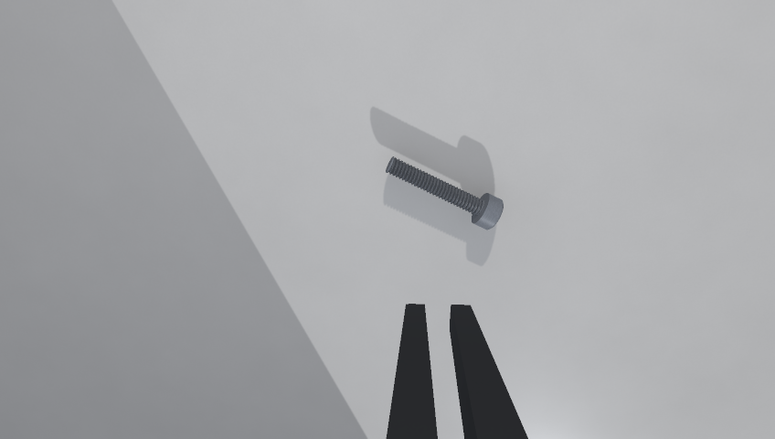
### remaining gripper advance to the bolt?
68 mm

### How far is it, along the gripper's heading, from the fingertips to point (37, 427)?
79 mm

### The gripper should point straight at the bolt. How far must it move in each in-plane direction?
right 23 mm, then up 10 mm

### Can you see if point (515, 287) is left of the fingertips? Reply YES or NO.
NO

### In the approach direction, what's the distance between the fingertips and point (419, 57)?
79 mm

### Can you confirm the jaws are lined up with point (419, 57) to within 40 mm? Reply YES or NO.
NO

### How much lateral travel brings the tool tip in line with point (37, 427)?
left 223 mm

